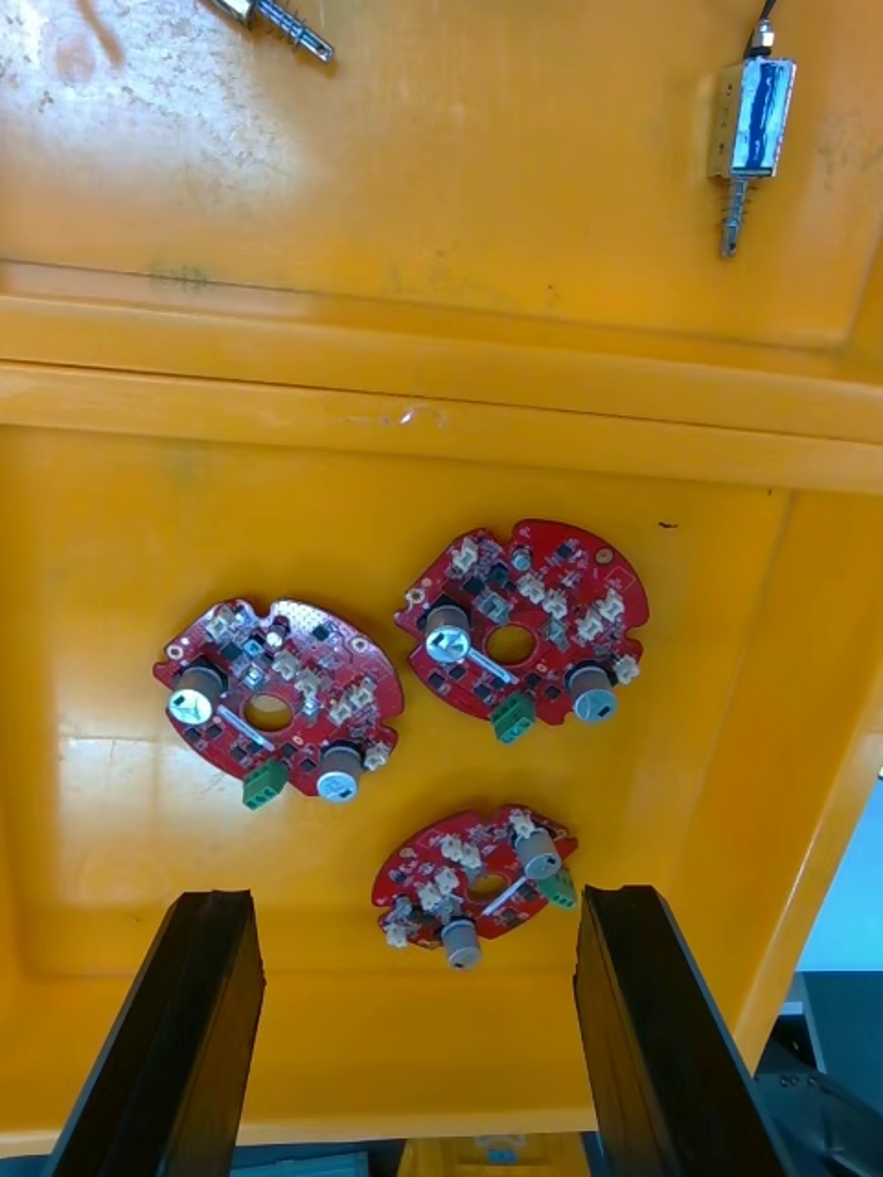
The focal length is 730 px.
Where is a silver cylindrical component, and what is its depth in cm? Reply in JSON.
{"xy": [460, 942], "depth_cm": 32.5}
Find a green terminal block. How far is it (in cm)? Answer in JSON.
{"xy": [265, 782], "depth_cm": 28.3}
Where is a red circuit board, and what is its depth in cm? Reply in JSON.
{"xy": [321, 659], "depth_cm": 26.8}
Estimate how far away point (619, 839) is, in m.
0.333
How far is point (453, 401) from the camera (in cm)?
18.5
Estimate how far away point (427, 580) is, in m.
0.264
